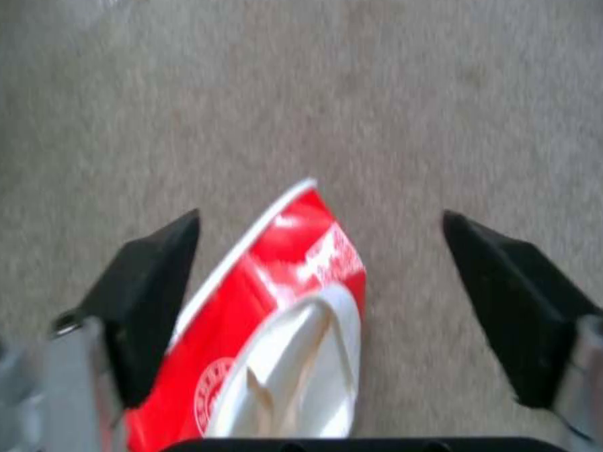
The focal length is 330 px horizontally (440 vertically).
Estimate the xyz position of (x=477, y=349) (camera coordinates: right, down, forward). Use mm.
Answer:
(109, 57, 206)

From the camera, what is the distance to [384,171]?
23.1 centimetres

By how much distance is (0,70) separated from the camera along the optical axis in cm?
24.1

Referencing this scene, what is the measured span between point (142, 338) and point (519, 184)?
0.249 meters

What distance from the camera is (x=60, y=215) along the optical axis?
8.49 inches

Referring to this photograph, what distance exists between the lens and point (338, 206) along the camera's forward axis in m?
0.224

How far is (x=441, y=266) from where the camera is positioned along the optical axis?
0.711 feet

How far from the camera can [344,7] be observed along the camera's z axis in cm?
26.2

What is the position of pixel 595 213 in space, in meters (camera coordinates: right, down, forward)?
(0.199, -0.006, 0.227)

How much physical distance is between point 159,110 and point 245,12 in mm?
89

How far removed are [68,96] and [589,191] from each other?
375 millimetres

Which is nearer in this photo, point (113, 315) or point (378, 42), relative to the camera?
point (113, 315)

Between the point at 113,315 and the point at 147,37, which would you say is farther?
the point at 147,37

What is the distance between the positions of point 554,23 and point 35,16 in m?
0.410

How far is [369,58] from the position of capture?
0.253 m

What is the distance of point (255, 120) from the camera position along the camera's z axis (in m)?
0.237

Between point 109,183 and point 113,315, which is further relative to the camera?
point 109,183

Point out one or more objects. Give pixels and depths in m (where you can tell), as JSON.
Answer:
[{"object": "crushed red-and-white paper cup", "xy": [273, 303]}, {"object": "beige carpet", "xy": [293, 80], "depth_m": 0.246}]
